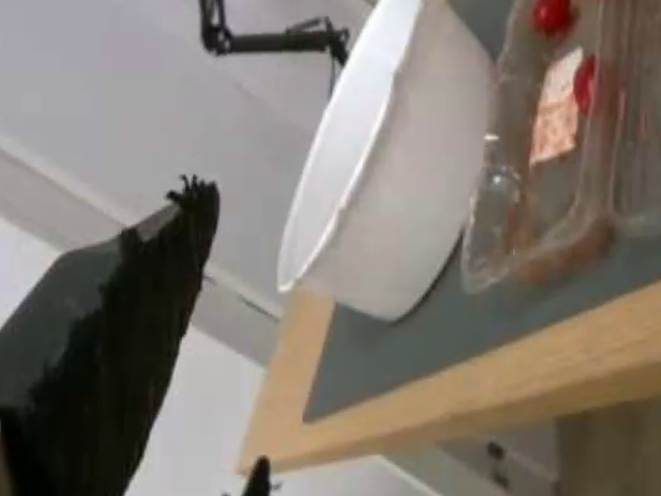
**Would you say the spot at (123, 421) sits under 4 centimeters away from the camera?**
no

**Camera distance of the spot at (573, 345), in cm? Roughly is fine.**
29 centimeters

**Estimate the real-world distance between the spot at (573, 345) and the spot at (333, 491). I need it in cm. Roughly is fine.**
95 centimeters

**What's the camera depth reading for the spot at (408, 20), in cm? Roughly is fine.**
54 centimeters

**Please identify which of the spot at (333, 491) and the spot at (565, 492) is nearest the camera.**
the spot at (333, 491)

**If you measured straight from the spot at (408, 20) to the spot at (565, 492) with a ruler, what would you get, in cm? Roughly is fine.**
116 centimeters

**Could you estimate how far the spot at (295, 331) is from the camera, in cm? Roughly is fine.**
81 centimeters

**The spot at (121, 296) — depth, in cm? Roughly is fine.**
10 centimeters

